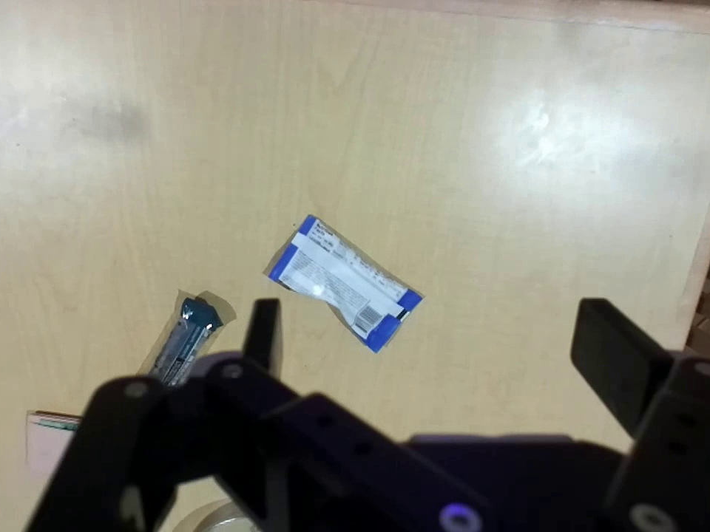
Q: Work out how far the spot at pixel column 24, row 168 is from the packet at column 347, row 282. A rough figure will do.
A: About 31cm
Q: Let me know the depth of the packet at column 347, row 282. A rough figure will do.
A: About 51cm
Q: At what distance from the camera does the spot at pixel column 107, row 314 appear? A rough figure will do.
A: About 53cm
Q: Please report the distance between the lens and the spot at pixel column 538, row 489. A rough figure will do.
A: About 9cm
